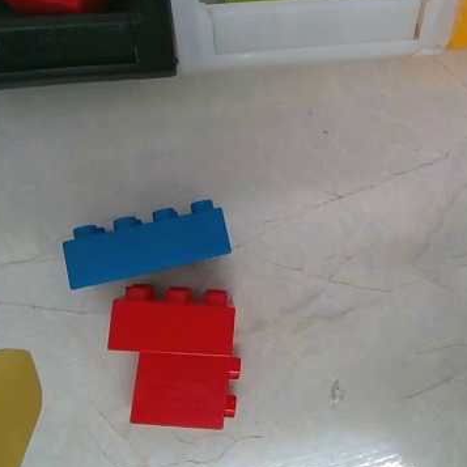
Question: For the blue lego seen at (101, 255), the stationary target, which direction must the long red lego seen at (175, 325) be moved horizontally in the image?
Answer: left

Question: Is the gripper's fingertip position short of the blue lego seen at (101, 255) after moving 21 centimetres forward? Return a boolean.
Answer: False

